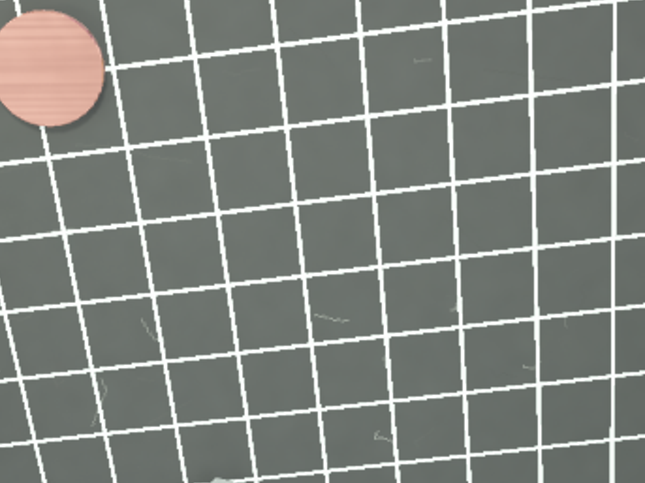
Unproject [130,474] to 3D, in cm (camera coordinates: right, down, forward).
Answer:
(-4.1, 5.0, 20.3)

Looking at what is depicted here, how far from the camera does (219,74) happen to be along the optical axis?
0.576 feet

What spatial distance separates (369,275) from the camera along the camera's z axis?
0.192 m

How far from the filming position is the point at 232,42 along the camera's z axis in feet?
0.570

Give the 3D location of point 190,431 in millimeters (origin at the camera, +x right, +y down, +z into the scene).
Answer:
(-28, 40, 200)

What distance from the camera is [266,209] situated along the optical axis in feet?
0.607

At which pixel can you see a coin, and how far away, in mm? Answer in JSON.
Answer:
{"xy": [46, 68], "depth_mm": 170}

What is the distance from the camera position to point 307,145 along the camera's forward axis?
0.596 ft

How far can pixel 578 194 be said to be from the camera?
0.622 ft

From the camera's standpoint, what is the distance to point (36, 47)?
16.9 cm

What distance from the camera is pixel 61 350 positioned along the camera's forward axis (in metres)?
0.191
